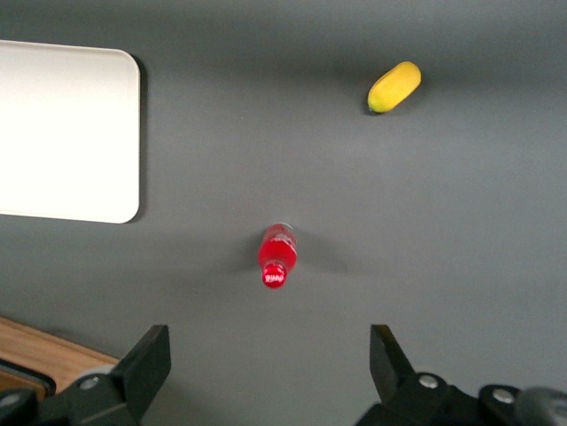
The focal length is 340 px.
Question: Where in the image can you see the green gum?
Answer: No green gum in view, so I can't say.

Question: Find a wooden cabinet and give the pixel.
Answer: (x=44, y=354)

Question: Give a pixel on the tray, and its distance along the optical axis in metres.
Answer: (x=66, y=133), 0.538m

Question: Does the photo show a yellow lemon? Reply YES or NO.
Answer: YES

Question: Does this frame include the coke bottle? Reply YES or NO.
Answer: YES

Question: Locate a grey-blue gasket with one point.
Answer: No grey-blue gasket in view, so I can't say.

